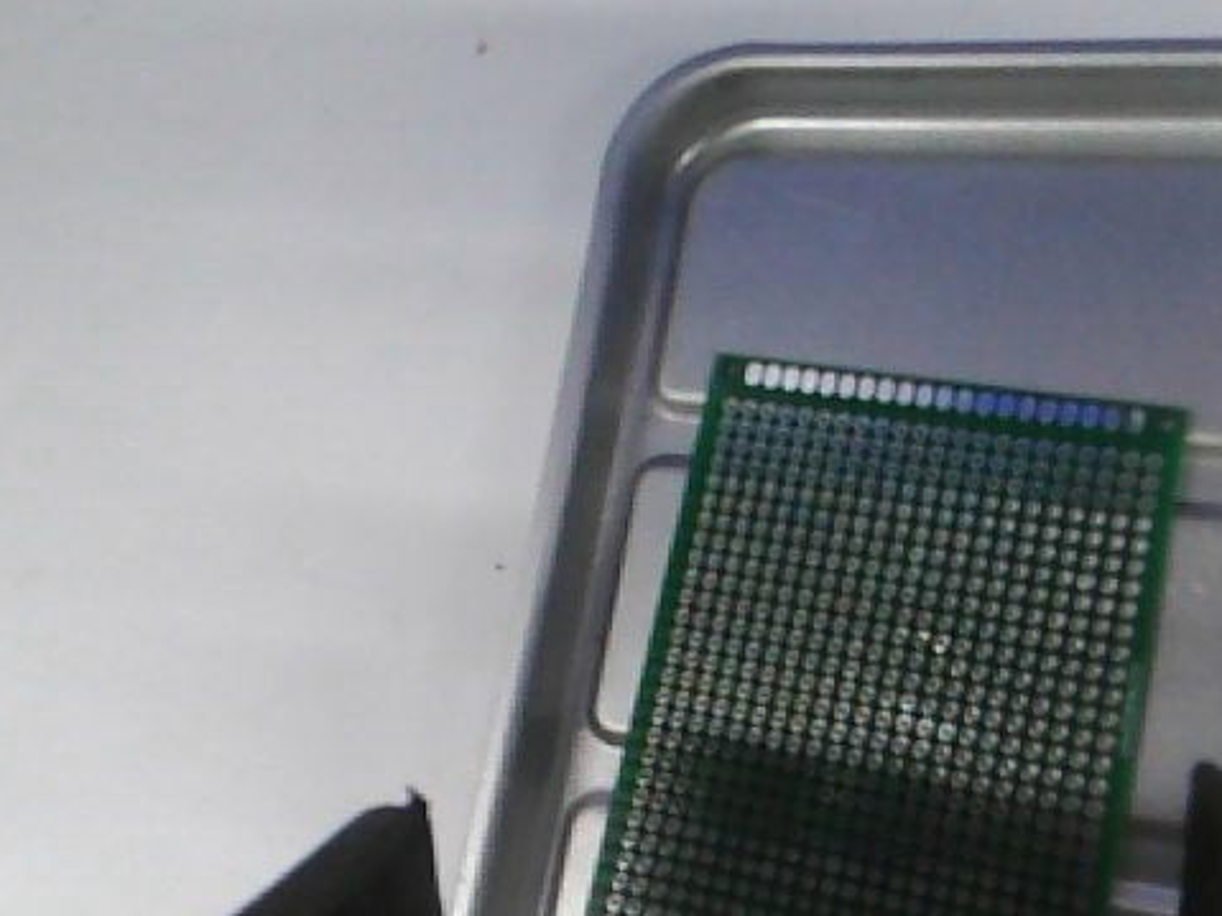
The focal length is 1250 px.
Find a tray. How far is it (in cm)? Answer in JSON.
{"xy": [552, 725], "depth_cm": 16.1}
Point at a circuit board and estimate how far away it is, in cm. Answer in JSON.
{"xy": [896, 725], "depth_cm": 15.1}
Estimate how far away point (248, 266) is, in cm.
19.6
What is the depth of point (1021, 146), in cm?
16.5
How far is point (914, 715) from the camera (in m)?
0.151
